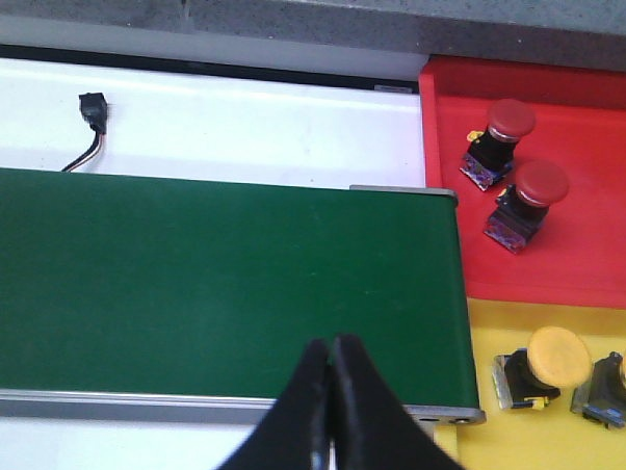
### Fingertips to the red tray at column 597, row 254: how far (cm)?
Approximately 38.5 cm.

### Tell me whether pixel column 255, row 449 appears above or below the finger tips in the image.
Pixel column 255, row 449 appears below the finger tips in the image.

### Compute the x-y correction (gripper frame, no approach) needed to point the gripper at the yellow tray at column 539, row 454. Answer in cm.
Move 13.6 cm right and 18.7 cm down.

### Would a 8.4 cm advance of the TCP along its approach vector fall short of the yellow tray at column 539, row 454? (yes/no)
yes

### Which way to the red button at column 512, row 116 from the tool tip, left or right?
From what I can see, right.

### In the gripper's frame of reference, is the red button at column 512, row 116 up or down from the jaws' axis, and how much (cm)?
Roughly 1.8 cm up.

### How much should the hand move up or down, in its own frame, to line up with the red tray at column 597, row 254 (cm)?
Go 9.3 cm down.

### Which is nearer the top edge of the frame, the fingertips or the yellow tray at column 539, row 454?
The fingertips are closer to the top edge than the yellow tray at column 539, row 454.

